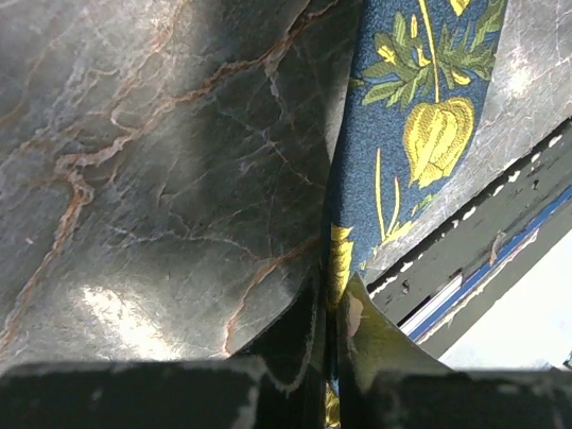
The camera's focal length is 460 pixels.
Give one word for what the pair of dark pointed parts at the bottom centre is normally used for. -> Grasping
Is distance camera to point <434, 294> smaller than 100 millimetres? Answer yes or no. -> no
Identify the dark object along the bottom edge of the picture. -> It is the black gripper, with its fingers pointing into the scene.
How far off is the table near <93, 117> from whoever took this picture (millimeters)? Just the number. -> 92
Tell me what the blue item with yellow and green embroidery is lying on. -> The blue embroidered item is lying on a grey, marble-look surface with reddish-brown veins.
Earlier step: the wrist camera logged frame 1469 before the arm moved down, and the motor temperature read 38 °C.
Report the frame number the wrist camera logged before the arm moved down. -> The wrist camera logged frame 1469 before the arm moved down.
